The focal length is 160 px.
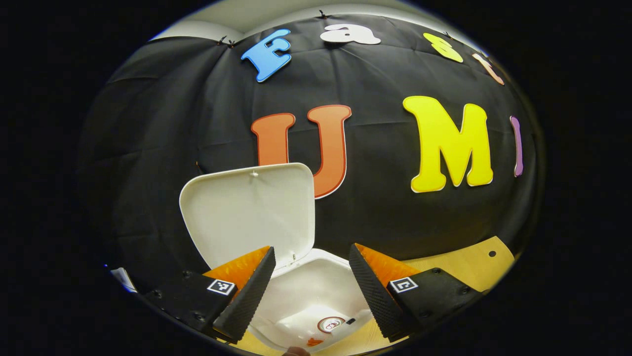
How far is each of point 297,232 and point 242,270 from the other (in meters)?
0.147

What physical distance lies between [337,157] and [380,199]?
165 mm

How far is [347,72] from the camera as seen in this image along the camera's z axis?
1.204ft

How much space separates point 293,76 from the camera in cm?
40.5

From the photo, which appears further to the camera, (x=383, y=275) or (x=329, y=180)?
(x=329, y=180)

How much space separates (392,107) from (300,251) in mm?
446

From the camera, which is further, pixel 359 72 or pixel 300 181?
pixel 359 72

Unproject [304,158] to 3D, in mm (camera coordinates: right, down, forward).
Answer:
(-28, -71, 412)

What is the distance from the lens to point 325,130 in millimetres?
394

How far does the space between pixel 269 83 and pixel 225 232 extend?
0.524 meters

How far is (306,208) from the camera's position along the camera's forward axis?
239 millimetres

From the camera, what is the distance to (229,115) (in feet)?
1.482

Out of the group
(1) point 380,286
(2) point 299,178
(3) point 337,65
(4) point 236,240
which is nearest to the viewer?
(1) point 380,286

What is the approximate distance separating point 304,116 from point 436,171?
39.8 centimetres

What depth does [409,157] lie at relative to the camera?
34.8 centimetres

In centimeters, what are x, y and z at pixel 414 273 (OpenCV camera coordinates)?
(7.0, 7.3, 7.7)

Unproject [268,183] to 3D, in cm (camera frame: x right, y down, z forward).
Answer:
(-5.7, 0.2, 18.8)

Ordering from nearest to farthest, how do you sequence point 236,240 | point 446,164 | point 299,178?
1. point 236,240
2. point 299,178
3. point 446,164

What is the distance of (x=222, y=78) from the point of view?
437 millimetres

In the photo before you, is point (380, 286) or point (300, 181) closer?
point (380, 286)

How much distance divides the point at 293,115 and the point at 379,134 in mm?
244

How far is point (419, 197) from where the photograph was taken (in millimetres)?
349

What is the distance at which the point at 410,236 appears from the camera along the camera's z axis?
371 mm
